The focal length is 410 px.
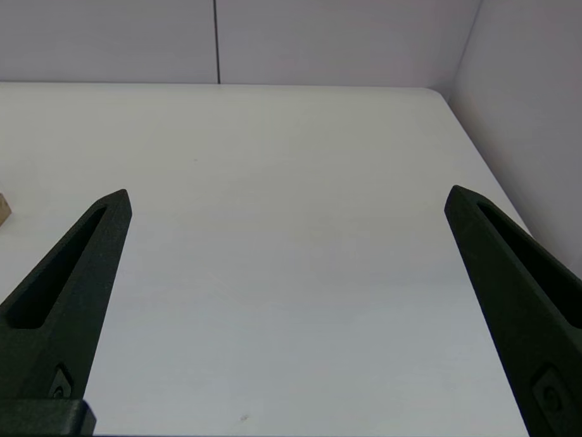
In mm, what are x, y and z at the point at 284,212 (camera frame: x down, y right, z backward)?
(-7, -8, -459)

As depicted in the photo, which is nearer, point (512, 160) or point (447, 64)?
point (512, 160)

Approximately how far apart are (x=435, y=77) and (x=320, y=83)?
186mm

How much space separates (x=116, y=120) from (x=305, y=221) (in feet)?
1.15

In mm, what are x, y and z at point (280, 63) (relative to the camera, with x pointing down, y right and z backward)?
(-249, -19, -660)

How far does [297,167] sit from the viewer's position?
0.53 m

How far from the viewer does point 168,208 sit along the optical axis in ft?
1.48

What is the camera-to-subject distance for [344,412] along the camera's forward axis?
297 mm

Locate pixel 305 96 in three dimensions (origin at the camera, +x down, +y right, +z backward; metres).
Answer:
(-0.201, 0.022, -0.682)

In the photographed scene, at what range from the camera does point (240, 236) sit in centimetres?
42.5

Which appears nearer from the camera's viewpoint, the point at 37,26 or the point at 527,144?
the point at 527,144

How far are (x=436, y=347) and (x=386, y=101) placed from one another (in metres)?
0.45

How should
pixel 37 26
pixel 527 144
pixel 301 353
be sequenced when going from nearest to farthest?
pixel 301 353 → pixel 527 144 → pixel 37 26

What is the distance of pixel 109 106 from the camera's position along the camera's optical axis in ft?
2.06

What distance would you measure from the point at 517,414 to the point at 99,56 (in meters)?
0.70

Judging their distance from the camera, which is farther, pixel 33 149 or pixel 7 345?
pixel 33 149

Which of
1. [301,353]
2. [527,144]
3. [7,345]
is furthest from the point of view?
[527,144]

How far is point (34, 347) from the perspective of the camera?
0.220 feet

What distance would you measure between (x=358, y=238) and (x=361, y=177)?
0.11 metres

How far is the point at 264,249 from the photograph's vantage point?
41.3cm

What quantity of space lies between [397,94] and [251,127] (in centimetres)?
26.9

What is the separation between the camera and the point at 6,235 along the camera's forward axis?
400mm

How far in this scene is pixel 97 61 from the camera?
63.9cm
